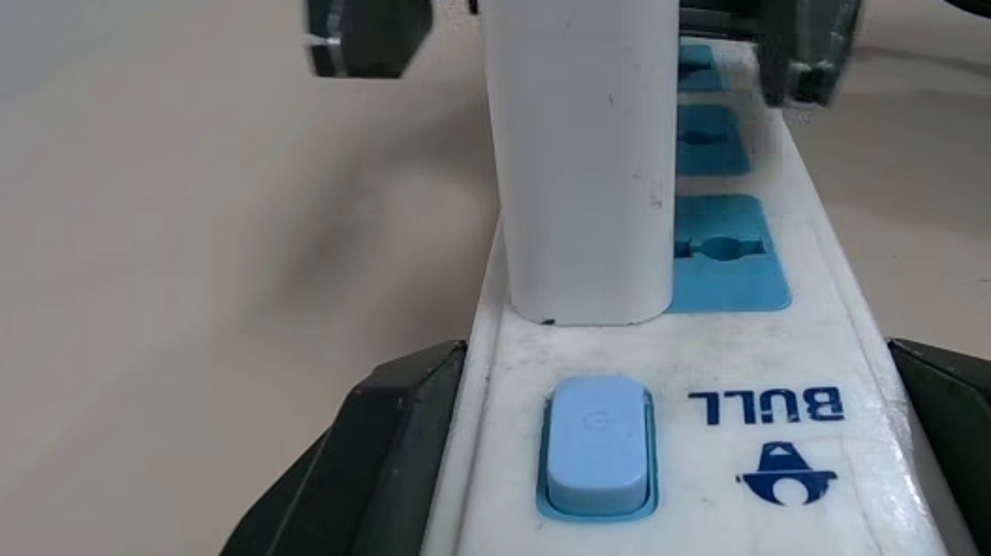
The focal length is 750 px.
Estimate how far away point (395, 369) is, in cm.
8.5
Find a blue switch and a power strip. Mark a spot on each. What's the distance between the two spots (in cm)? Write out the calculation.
Blue switch: pixel (597, 447), depth ≈ 7.7 cm
Power strip: pixel (753, 416), depth ≈ 8.4 cm
Gap across the image ≈ 1.8 cm
Depth gap = 8.4 − 7.7 = 0.7 cm
Distance = √(gap across the image² + depth gap²) = √(1.8² + 0.7²) = 1.9 cm
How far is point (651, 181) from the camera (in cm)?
8.7
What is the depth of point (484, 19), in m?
0.078
